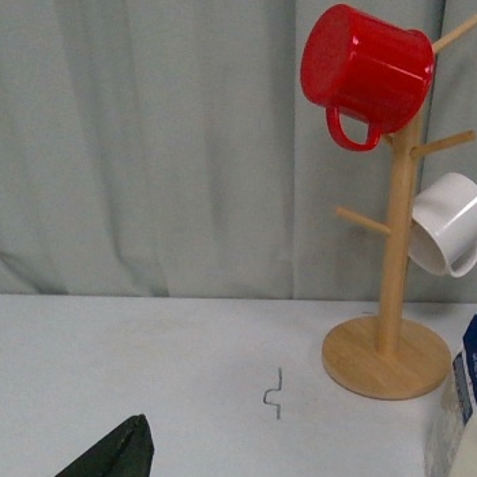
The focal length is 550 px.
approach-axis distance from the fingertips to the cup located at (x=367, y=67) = 302 millimeters
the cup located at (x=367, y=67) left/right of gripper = Right
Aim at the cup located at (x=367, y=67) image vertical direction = Up
